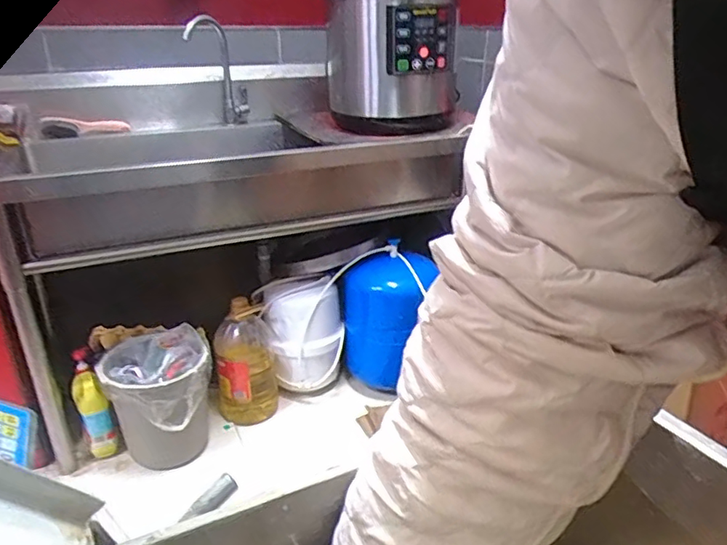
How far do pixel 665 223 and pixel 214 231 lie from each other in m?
1.286

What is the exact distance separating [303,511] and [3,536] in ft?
0.469

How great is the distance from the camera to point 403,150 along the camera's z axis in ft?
4.874

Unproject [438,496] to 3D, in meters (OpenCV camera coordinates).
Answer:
(0.033, 0.100, 0.248)

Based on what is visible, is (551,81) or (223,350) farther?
(223,350)

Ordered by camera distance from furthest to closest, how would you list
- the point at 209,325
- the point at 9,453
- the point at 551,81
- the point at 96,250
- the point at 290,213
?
1. the point at 209,325
2. the point at 290,213
3. the point at 96,250
4. the point at 9,453
5. the point at 551,81

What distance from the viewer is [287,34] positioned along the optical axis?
6.163ft

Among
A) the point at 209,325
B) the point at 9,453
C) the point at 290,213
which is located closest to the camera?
the point at 9,453

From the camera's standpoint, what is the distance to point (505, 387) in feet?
0.706

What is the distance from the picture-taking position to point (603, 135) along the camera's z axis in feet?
0.546

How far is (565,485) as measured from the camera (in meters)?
0.226

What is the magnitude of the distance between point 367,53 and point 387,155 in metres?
0.279

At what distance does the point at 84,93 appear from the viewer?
153.0cm

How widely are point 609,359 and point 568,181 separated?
6.5cm

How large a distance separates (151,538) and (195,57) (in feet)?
5.512

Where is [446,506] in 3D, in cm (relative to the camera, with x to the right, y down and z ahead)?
(3.7, 10.4, 24.7)

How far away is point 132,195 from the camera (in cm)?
118.2

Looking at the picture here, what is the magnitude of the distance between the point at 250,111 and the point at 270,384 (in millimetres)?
865

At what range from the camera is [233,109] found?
1.775 meters

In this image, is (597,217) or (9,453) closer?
(597,217)

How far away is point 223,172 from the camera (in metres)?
1.247

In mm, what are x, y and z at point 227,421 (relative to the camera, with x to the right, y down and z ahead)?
(-388, 423, 1588)

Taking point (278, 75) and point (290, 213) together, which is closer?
point (290, 213)
